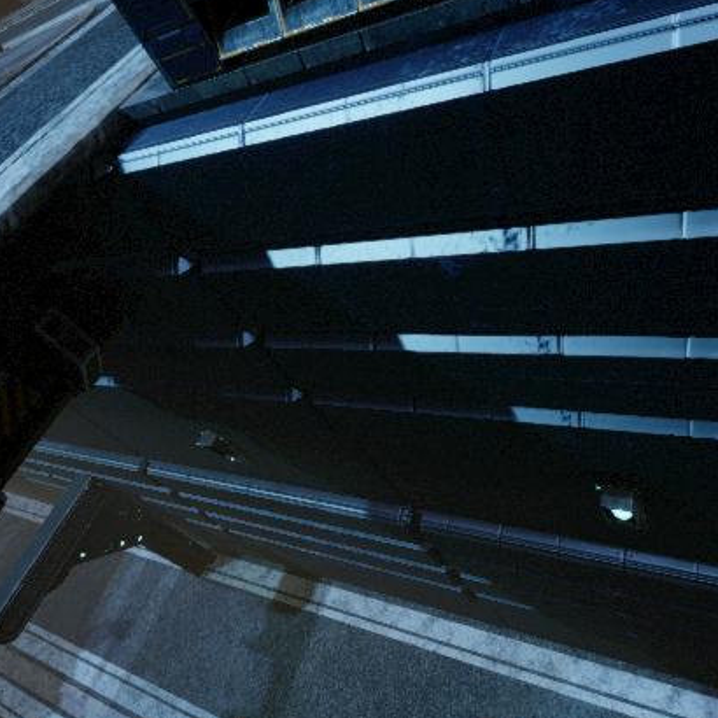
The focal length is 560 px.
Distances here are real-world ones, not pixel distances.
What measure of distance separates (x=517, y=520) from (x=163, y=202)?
545 centimetres

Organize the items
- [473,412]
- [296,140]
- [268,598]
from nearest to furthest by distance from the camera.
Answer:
[296,140] → [473,412] → [268,598]

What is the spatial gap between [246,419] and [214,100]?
13.3 feet

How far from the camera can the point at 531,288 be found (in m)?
3.34

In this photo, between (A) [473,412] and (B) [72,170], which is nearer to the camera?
(B) [72,170]

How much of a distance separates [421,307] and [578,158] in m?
1.56

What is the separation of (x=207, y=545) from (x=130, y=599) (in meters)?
2.75

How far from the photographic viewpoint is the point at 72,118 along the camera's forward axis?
14.7ft

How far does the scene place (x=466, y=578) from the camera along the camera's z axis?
30.0 feet

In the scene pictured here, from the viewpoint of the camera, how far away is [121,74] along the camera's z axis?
482 cm

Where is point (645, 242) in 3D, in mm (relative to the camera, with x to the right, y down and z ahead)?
(1462, -596, 2780)

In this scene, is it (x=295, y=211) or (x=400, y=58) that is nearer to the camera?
(x=400, y=58)

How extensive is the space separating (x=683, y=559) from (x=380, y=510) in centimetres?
396

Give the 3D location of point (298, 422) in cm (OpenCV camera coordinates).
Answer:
(-67, 71, 637)

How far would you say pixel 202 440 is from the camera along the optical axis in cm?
847

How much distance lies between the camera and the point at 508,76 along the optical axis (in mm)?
2404

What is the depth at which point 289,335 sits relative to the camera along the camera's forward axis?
5021 mm

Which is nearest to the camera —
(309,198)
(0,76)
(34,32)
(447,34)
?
(447,34)

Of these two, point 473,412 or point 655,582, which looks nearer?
point 473,412

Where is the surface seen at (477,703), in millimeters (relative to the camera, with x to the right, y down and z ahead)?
(2438, 7030, 11460)

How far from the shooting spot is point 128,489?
13.3m

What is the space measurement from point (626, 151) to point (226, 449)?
7276 mm

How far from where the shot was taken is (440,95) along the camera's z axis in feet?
8.49
